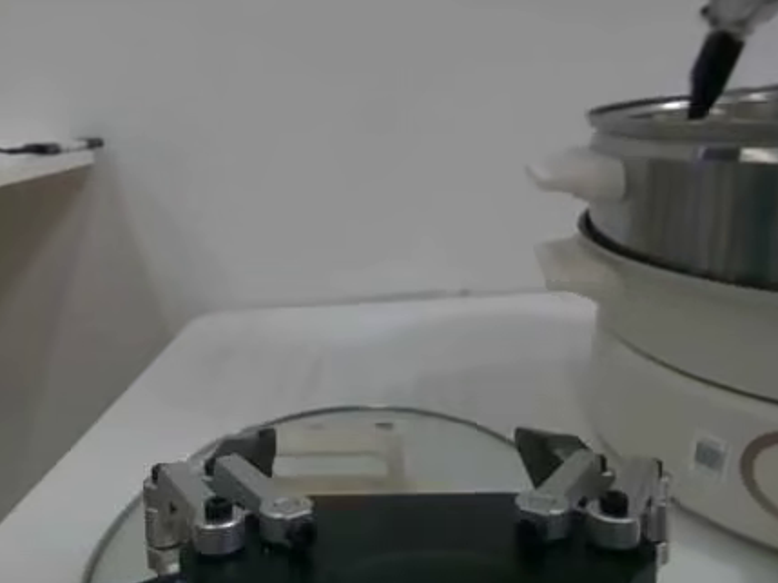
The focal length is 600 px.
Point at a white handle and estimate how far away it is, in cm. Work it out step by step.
Pixel: (575, 173)
Edges: (528, 174), (622, 174)
Size in the image = 622 - 528 = 94 px
Physical size ≈ 5.1 cm
Distance = focal length × physical size / size in the image = 600 × 5.1 / 94 = 32.6 cm
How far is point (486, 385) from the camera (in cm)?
50.0
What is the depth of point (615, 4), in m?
0.60
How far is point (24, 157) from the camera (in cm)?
60.4
